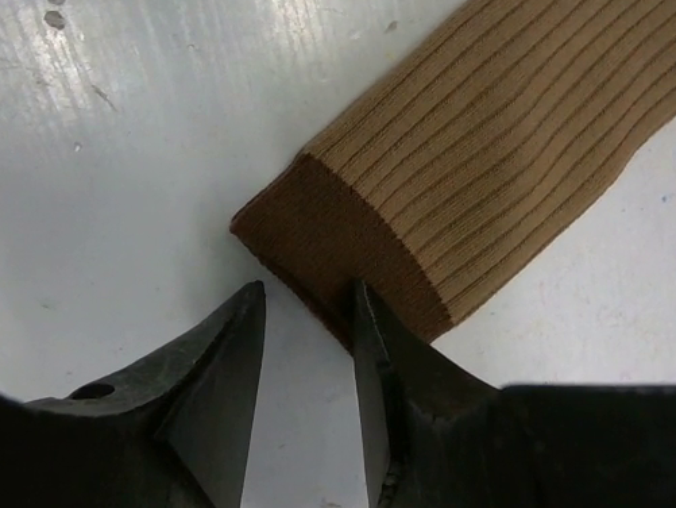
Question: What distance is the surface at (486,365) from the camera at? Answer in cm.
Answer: ~17.6cm

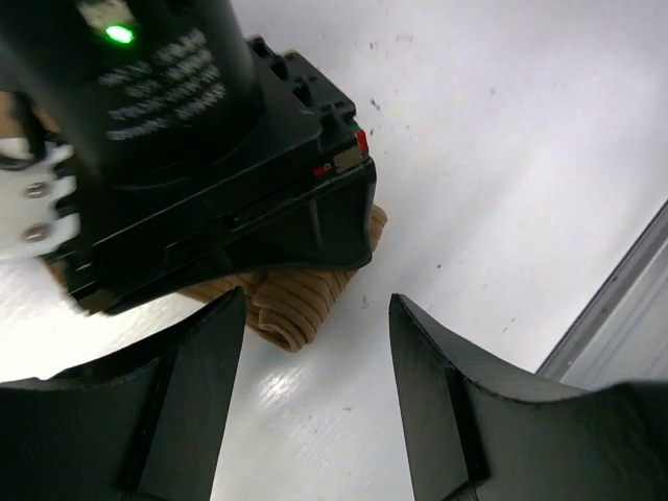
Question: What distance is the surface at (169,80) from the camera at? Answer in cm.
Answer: ~9.1cm

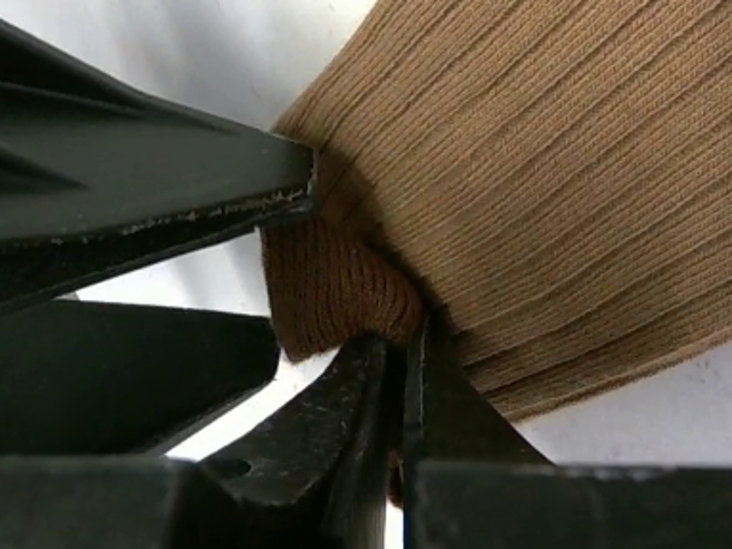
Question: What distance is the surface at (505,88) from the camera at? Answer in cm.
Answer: ~10.6cm

